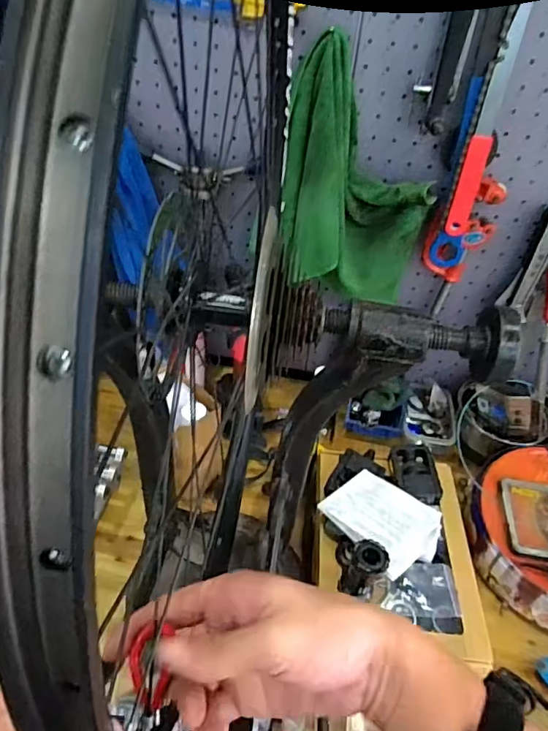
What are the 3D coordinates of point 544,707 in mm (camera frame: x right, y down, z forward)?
(346, 436, 666)

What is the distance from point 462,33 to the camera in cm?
64.6

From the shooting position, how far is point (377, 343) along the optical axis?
37.2 centimetres

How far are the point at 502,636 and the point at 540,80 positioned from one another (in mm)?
762

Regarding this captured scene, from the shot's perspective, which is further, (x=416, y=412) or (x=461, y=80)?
(x=416, y=412)

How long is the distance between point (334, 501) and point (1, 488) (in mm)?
672

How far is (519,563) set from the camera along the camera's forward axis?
0.747 m

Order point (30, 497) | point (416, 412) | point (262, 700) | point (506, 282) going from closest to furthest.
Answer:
point (30, 497) → point (262, 700) → point (506, 282) → point (416, 412)

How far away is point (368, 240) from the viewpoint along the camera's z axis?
2.654ft

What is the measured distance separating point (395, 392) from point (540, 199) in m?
0.396

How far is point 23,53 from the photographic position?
0.114m

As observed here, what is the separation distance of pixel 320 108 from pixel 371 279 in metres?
0.267

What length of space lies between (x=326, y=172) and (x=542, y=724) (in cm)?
77.1

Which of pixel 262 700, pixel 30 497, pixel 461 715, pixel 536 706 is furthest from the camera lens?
pixel 536 706

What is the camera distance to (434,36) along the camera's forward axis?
675 mm

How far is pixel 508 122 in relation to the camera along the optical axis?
2.386ft

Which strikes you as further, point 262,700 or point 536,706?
point 536,706

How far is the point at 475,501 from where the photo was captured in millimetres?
826

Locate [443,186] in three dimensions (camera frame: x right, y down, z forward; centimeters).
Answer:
(25.3, -26.7, 77.9)

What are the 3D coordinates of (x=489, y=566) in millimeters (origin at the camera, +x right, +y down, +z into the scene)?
(316, 296, 766)

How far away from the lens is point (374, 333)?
1.210 ft

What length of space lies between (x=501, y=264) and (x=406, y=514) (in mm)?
437

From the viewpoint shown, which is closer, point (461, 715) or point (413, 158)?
point (461, 715)
